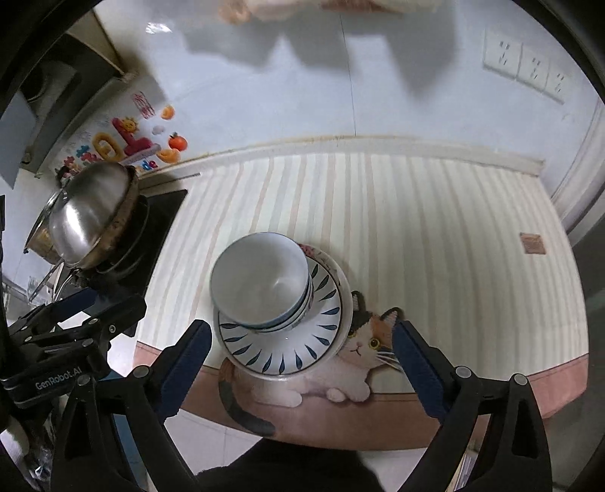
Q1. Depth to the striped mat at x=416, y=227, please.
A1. roughly 0.369 m

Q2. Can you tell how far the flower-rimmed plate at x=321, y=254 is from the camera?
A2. roughly 0.338 m

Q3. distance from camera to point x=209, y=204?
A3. roughly 0.502 m

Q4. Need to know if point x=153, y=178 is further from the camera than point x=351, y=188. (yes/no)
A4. yes

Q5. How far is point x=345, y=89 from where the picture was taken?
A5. roughly 0.348 m

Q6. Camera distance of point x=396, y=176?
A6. roughly 0.430 m

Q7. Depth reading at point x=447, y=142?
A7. roughly 0.397 m

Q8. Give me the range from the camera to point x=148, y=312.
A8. roughly 0.401 m

